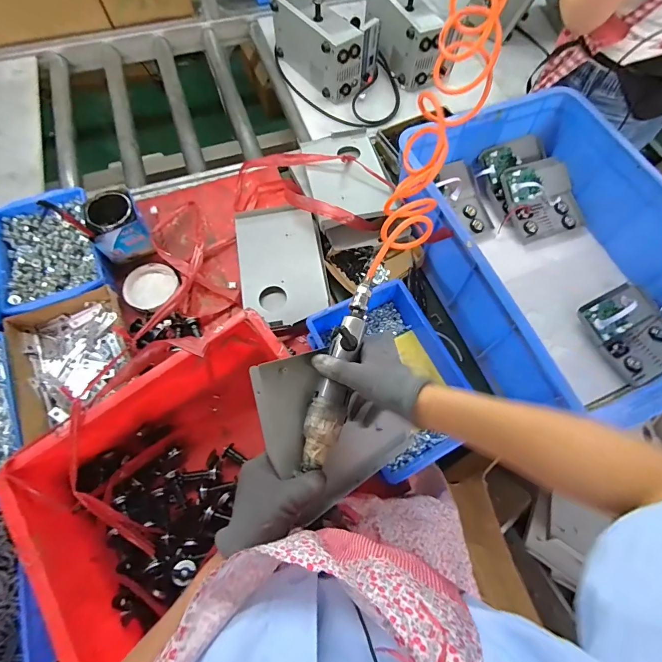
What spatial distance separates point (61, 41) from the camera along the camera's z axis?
1.106m

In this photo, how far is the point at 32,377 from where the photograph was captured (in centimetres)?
66.3

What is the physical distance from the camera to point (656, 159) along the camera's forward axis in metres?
1.461

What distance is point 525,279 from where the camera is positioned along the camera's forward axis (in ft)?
2.533

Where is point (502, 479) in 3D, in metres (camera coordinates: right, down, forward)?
(0.480, 0.410, 1.063)

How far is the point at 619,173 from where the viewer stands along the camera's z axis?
72.5 centimetres

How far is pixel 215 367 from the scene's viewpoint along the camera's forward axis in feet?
2.138

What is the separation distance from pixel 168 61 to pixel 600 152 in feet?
4.000

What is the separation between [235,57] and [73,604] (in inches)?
91.89

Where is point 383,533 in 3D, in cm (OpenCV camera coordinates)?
(6.2, 23.2, 44.9)

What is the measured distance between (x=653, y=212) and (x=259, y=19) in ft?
4.056

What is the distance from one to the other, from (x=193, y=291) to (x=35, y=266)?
0.972 ft

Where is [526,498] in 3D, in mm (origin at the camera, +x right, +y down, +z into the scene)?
(508, 428, 985)

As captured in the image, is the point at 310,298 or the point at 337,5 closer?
the point at 310,298

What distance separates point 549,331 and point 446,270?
24.4 centimetres

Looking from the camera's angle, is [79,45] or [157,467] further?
[79,45]

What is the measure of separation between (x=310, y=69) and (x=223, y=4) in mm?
484

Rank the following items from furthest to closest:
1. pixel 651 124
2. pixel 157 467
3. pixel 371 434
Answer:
pixel 651 124 → pixel 157 467 → pixel 371 434

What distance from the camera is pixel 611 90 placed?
0.819m

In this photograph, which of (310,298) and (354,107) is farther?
(354,107)

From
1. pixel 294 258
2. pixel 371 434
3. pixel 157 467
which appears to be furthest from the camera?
pixel 294 258

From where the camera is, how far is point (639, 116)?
0.851m

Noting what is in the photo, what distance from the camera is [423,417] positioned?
14.15 inches
